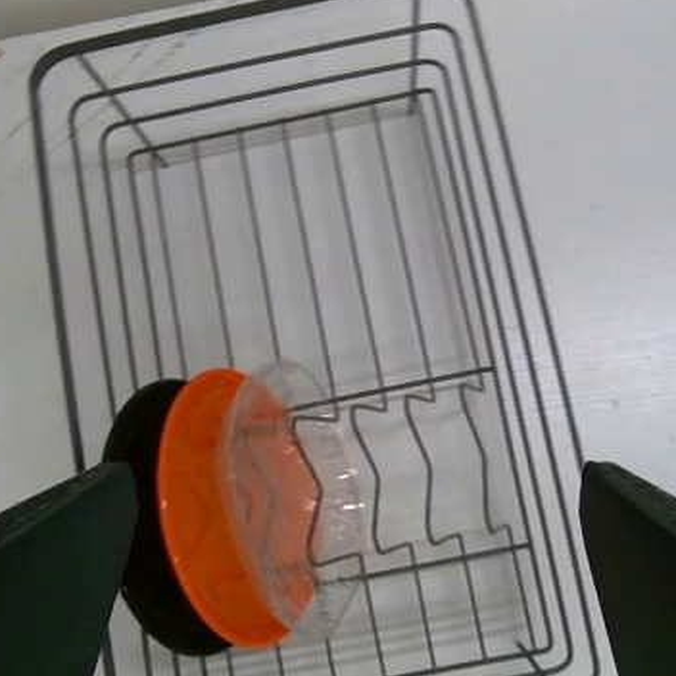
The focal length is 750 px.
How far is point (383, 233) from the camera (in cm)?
50.1
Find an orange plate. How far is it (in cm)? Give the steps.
Location: (210, 567)
Edges: (190, 379), (235, 644)
Apparent size = √((235 - 190)² + (644 - 379)²) = 269 px
Actual size ≈ 13.4 cm
Distance from the camera = focal length × actual size / apparent size = 750 × 13.4 / 269 = 37.4 cm
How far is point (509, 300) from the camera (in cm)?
49.2
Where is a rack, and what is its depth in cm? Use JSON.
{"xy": [279, 175], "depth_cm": 51.1}
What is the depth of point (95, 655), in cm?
13.0
